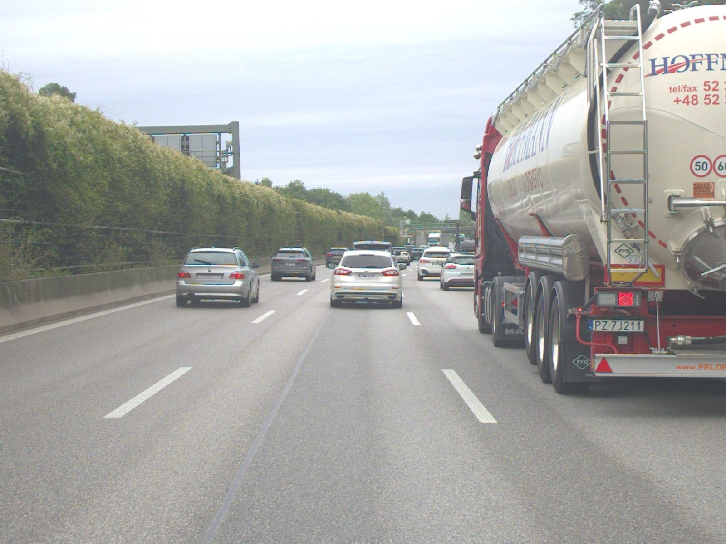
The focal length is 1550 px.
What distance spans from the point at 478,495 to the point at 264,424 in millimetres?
4038

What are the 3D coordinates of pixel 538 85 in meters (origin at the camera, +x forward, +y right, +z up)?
(20.11, 2.28, 2.40)

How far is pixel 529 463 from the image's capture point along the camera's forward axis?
1096 cm

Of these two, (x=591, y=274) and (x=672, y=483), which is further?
(x=591, y=274)

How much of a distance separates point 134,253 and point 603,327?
95.9 feet

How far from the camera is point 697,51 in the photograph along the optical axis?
1294 cm

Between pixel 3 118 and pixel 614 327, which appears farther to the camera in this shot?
pixel 3 118

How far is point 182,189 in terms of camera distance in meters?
52.0

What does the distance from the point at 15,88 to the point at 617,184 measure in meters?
18.6

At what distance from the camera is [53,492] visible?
31.6 ft

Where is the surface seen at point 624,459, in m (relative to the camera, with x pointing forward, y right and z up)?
(11.19, 1.88, -1.34)

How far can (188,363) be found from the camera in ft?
65.2

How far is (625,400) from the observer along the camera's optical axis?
12936mm

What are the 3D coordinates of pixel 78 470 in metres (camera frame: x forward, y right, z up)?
(10.50, -1.91, -1.33)

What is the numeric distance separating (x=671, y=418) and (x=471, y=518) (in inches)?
212

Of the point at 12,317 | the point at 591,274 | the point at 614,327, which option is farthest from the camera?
the point at 12,317

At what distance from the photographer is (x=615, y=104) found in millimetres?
13252

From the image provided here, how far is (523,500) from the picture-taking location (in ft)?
31.1

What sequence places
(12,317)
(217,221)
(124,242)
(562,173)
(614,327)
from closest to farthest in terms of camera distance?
(614,327) < (562,173) < (12,317) < (124,242) < (217,221)

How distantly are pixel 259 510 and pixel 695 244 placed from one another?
18.3ft

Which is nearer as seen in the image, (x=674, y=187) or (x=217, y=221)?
(x=674, y=187)

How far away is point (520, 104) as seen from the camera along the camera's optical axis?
2307 centimetres

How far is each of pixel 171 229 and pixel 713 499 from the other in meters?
42.8
